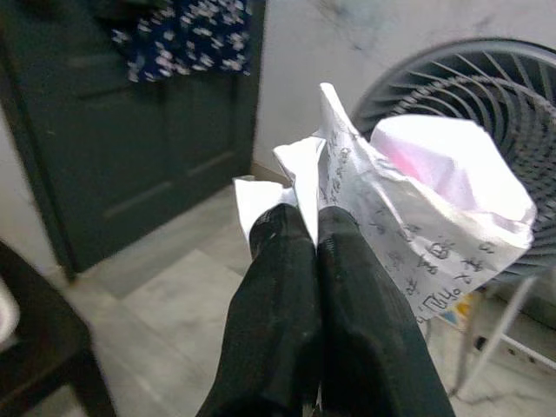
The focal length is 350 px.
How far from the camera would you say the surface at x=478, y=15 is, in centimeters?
It's 87.1 cm away.
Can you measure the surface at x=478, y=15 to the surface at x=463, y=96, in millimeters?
715 mm or so.
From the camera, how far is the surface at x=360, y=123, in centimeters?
It's 39.4 cm away.
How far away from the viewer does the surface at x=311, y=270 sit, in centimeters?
Depth: 6.5 cm.
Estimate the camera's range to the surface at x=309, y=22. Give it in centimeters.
It's 111.2 cm away.
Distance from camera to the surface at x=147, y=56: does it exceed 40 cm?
yes
